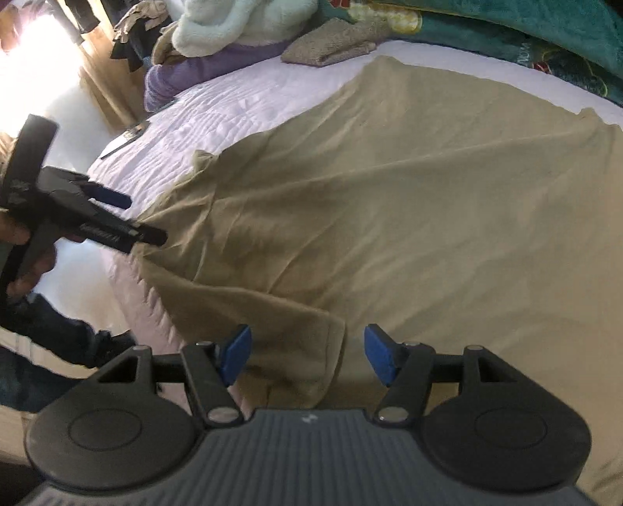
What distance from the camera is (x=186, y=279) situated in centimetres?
25.2

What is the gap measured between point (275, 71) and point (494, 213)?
576 mm

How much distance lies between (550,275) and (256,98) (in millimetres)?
530

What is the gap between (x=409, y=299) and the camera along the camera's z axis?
0.610 ft

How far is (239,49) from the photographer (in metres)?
0.603

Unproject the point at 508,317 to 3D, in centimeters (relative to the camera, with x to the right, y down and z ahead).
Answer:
(13.3, 3.7, 15.6)

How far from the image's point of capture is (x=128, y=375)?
0.076 m

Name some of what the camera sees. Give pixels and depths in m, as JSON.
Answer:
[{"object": "tan t-shirt", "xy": [389, 202], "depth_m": 0.230}]

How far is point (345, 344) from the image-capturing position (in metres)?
0.187

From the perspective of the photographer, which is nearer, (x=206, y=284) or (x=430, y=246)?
(x=430, y=246)

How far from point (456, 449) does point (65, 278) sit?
78.03 inches

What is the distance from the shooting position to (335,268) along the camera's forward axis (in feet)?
0.706

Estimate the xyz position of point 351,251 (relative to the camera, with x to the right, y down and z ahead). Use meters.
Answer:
(0.033, -0.008, 0.218)

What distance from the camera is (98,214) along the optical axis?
175 mm

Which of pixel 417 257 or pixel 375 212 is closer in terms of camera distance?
pixel 417 257

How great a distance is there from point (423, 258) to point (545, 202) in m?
0.138

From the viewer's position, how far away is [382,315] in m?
0.186
